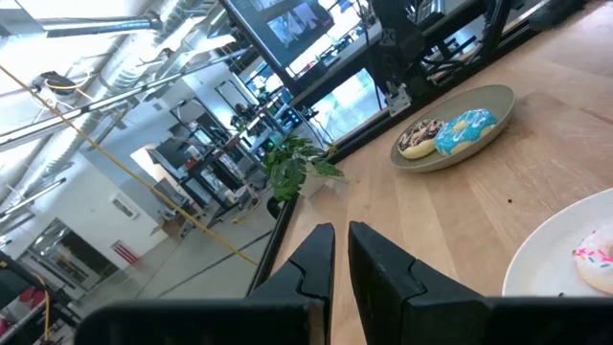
In its own frame, the gripper should go toward the white plate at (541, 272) by 6.3 in to the right and 3.5 in down.
The along-axis distance from the fingertips to the pink-white sprinkled donut at (592, 254) works out to 3.0 in.
Moving straight along its axis, the tool tip reaches the level of the white plate after 3.6 in.
In the gripper frame, the vertical correction needed to align with the pink-white sprinkled donut at (592, 254) is 2.5 in down.
To grasp the pink-white sprinkled donut at (592, 254), the jaws have to slide right.
